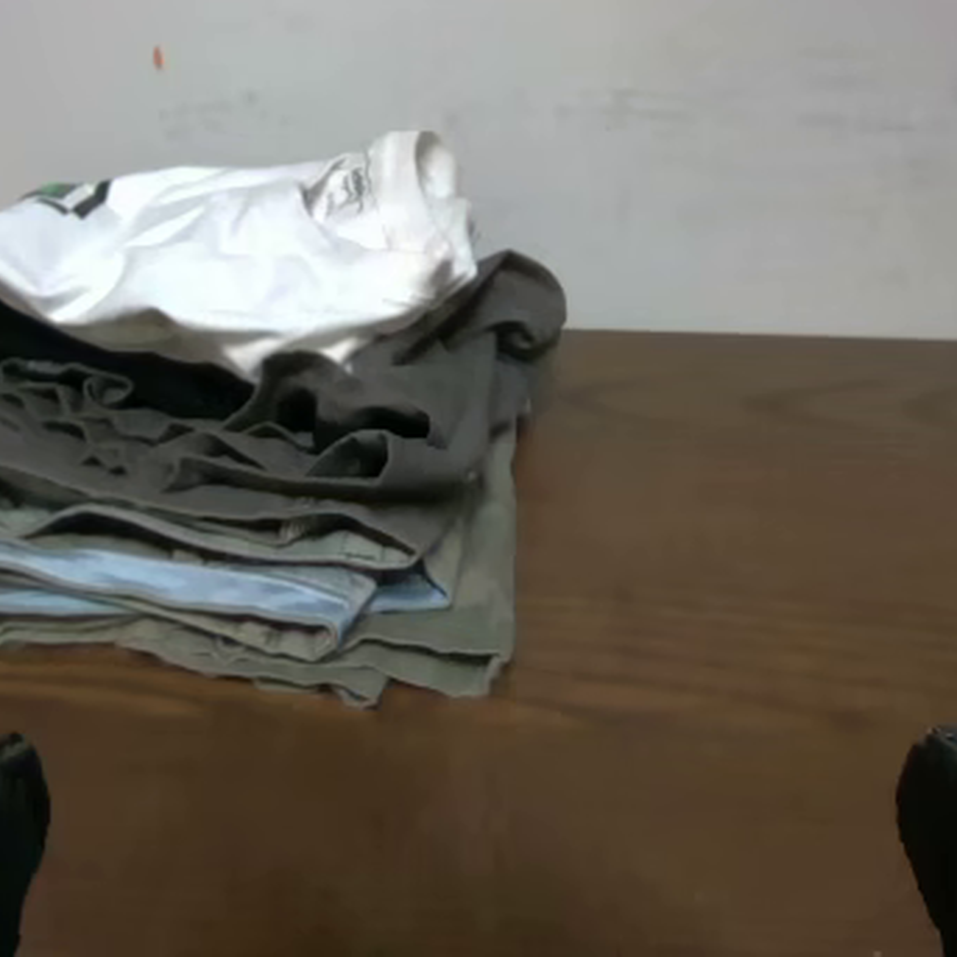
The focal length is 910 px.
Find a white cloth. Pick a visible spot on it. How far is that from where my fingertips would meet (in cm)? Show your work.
Where the fingertips would meet: pixel (470, 776), depth ≈ 9.5 cm
White cloth: pixel (196, 263), depth ≈ 37.1 cm
Forward = object depth − fingertip depth = 37.1 − 9.5 = 27.6 cm
Right of the fingertips ≈ -11.5 cm
Down from the fingertips ≈ -11.3 cm
Total distance = √(forward² + right² + down²) = √(27.6² + (-11.5)² + (-11.3)²) = 32.0 cm
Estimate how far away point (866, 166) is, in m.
0.568
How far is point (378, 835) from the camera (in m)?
0.281
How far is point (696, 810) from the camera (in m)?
0.292
